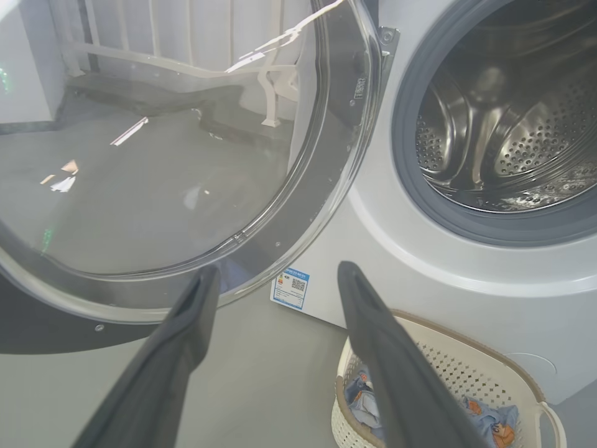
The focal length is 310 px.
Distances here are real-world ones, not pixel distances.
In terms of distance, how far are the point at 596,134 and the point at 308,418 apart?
0.774 m

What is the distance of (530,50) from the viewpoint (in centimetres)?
57.0

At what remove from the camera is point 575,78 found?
0.592 meters

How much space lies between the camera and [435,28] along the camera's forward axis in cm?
33.4

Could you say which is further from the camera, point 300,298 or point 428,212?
point 300,298

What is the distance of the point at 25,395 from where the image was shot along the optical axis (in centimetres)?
43.8

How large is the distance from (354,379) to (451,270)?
229 millimetres

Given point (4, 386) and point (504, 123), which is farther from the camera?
point (504, 123)

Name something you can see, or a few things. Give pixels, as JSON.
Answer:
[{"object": "door", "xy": [107, 156]}]

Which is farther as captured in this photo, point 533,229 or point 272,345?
point 272,345

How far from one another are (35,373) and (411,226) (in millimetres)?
636

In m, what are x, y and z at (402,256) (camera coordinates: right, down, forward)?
(0.165, 0.051, 0.501)

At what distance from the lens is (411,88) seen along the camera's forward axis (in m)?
0.374

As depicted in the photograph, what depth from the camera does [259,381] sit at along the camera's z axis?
533 mm

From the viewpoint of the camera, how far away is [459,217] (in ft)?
1.474

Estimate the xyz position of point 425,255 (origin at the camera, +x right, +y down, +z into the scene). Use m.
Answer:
(0.200, 0.050, 0.499)

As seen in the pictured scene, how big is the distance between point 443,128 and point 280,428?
671 millimetres

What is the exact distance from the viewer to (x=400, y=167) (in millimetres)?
440
